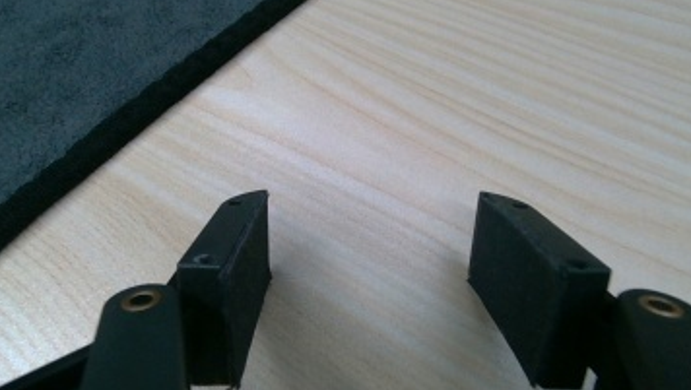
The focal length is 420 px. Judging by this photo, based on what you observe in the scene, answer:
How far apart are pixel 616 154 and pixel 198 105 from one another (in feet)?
0.440

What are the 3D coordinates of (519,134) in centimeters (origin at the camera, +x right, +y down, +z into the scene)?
(5.5, -1.9, 13.6)

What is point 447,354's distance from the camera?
0.101 m

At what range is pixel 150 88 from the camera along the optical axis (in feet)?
0.462

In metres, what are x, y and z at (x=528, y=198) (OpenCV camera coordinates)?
(0.053, 0.001, 0.124)

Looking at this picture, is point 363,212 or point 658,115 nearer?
point 363,212

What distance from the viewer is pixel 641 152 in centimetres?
13.3

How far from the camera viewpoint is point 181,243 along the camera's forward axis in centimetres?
11.4

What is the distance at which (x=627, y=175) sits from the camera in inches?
5.08

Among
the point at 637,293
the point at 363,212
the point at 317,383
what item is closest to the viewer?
the point at 637,293

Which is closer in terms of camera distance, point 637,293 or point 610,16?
point 637,293

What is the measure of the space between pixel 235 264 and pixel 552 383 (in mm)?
55

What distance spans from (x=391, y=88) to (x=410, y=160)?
0.101ft

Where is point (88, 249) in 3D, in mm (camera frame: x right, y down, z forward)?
(-70, 15, 112)

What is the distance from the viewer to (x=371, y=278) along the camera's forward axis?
11.0 centimetres

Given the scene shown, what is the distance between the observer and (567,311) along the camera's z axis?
6.8cm

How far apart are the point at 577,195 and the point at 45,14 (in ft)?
0.658

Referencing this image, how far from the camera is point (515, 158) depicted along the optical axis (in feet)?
0.431

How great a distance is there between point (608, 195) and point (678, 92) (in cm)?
5.6

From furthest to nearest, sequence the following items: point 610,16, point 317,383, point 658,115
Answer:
point 610,16 > point 658,115 > point 317,383

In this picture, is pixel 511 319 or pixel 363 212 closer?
pixel 511 319

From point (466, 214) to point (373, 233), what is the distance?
0.027 m

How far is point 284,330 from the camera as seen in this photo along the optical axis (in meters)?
0.103
